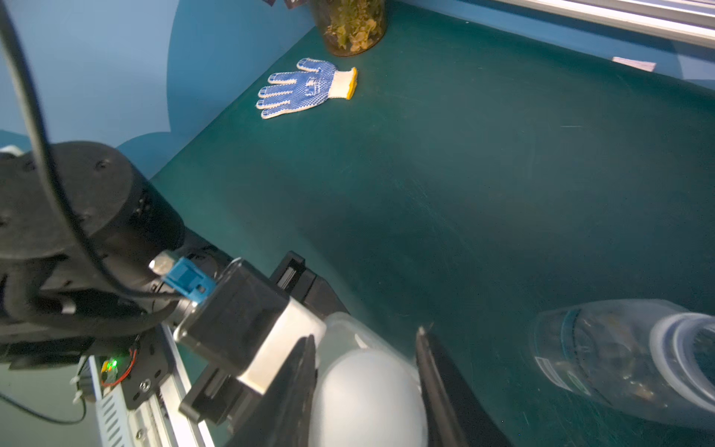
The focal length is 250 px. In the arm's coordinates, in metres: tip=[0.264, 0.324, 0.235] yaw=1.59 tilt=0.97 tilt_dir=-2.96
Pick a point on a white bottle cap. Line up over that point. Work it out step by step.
White bottle cap: at (368, 395)
Where the gripper would land: (405, 353)
Error right in the picture ≈ 0.006 m (as if seen from straight overhead; perspective puts the point's pixel left of the landing spot)
Error up in the picture ≈ -0.011 m
Picture right, in the arm's axes = (cos(yaw), sin(yaw)) = (cos(1.59), sin(1.59)) = (-0.019, 1.000)
Picture up, in the arm's axes = (-sin(yaw), cos(yaw)) = (-1.000, -0.019)
Move = error right * picture right + error up * picture up = 0.006 * (-0.019, 1.000) + (-0.011) * (-1.000, -0.019) = (0.011, 0.006) m
New position = tip + move = (0.264, 0.324) + (0.011, 0.006) = (0.275, 0.330) m
Distance to move = sqrt(0.011^2 + 0.006^2) = 0.013 m
Already lined up (within 0.02 m)? 0.013 < 0.02, so yes
